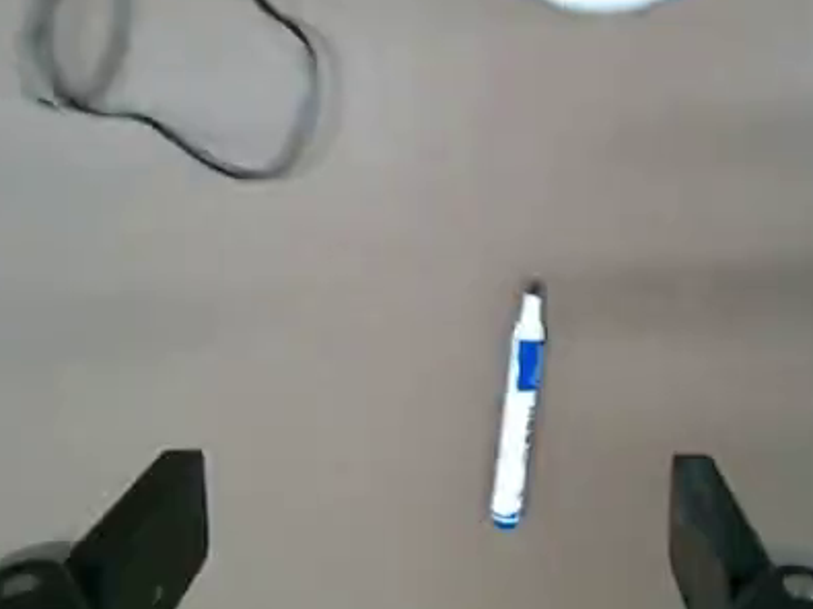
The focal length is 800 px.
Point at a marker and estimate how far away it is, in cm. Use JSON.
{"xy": [529, 330], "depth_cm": 43.3}
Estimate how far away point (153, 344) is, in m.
0.460
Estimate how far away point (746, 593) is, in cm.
9.6
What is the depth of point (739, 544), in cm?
10.7
